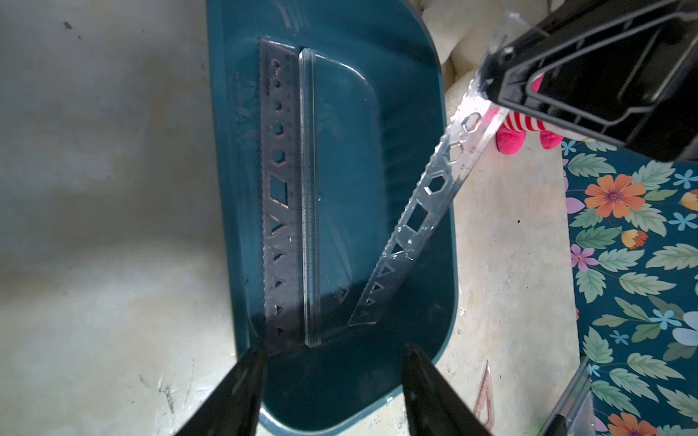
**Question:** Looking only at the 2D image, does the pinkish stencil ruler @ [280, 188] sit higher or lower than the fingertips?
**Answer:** The pinkish stencil ruler @ [280, 188] is higher in the 2D image.

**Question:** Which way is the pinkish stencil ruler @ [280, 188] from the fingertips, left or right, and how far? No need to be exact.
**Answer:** Just about 0.04 m to the left.

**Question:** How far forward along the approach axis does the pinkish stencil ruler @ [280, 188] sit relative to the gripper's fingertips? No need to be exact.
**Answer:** 0.11 m more.

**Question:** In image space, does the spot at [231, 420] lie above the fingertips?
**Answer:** No.

